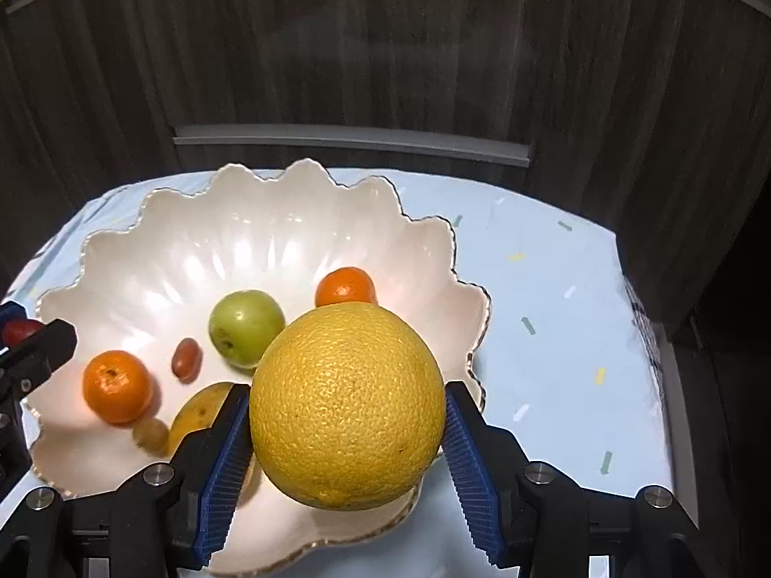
### Let's figure out how wide the large yellow citrus is. In cm, please. No need to be exact.
5

### what depth is the light blue cloth at
In cm, please. No need to be exact.
26

### Tell me how far into the scene the white scalloped bowl sits, measured from the camera. In cm, please. No need to be exact.
30

### Who's farther from the camera here, the large yellow citrus or the green apple?
green apple

### The white scalloped bowl @ [148, 288] and the light blue cloth @ [560, 363]: distance, in cm? No need to be exact.
30

